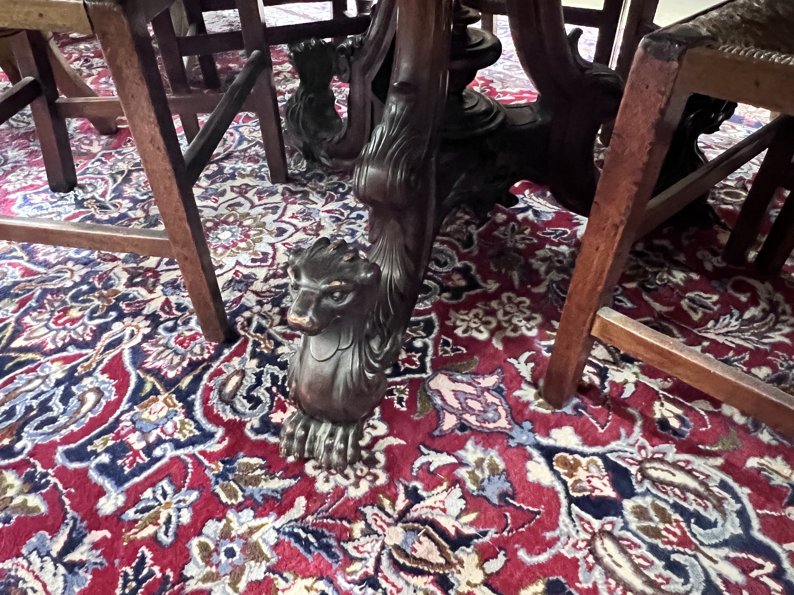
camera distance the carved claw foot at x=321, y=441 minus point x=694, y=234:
-0.32 m
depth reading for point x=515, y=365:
0.91 m
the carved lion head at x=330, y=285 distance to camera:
0.73 m
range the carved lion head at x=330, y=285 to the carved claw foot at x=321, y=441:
0.18 m
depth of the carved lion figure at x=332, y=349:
0.77 m
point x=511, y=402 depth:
0.87 m
